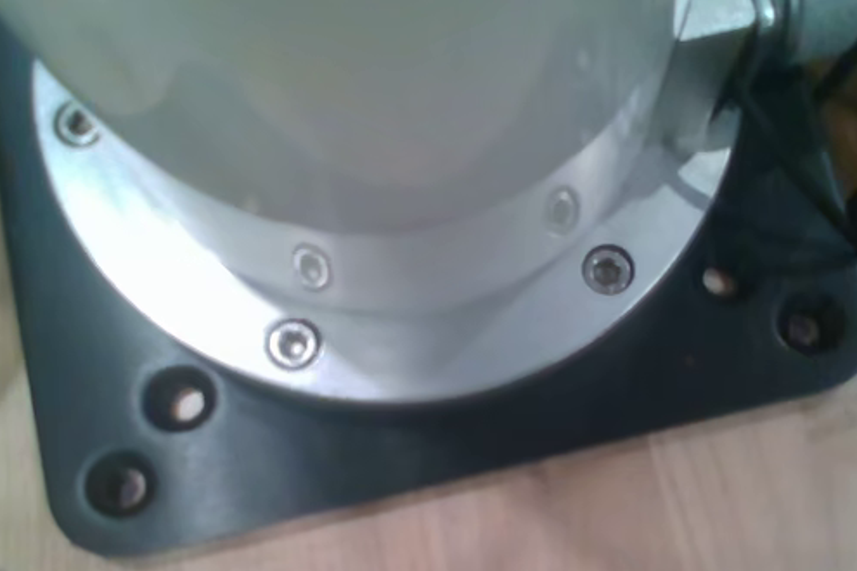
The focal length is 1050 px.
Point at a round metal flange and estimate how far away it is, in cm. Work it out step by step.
Pixel: (416, 315)
Endpoints: (70, 222), (665, 273)
Size in the image = sqrt((665 - 70)^2 + (273 - 222)^2) = 597 px
Actual size ≈ 10.1 cm
Depth = focal length * actual size / size in the image = 1050 * 10.1 / 597 = 17.8 cm
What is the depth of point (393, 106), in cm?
11.5
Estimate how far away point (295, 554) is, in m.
0.187
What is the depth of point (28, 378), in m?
0.186
